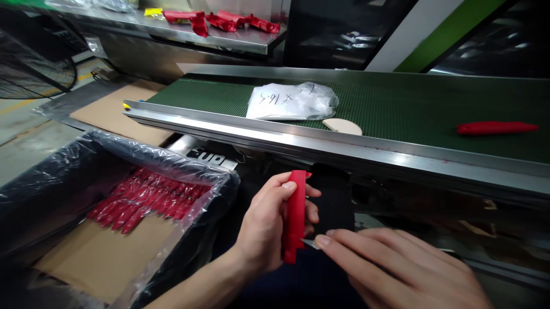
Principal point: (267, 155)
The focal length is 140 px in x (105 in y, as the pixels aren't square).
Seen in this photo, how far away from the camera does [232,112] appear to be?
0.380 m

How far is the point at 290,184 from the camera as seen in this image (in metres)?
0.157

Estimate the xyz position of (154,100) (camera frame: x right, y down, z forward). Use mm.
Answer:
(-399, -259, 483)

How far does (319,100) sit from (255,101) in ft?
0.554

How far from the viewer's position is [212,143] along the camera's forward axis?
634 mm

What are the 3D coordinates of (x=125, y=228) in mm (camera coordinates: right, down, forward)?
(-525, 361, 507)

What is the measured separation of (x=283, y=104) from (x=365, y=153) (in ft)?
0.814

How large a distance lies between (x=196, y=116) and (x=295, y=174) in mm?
363

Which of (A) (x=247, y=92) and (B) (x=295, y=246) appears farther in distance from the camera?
(A) (x=247, y=92)

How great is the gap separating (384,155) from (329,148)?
10.4 centimetres

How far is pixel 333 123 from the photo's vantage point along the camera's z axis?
0.324 metres

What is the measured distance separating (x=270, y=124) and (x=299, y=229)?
0.918ft

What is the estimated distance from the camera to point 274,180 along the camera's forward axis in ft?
0.578

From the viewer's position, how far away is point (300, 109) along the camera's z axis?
356 mm

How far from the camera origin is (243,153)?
0.470 meters

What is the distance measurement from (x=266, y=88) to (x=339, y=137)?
28.4cm

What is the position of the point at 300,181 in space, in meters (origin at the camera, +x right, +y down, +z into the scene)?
(0.040, 0.041, 0.162)

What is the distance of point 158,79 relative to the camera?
806 millimetres

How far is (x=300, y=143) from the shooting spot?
31.0 centimetres
